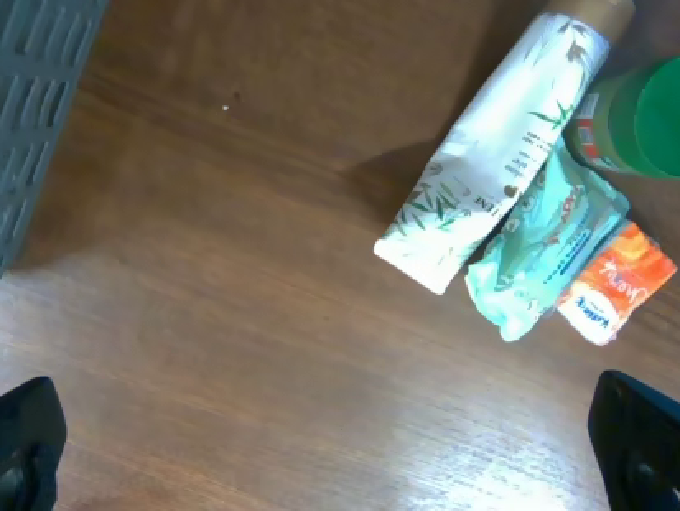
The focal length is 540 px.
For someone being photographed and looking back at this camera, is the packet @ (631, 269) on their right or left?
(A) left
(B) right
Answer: A
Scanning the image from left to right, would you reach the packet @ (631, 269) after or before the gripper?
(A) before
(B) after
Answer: B
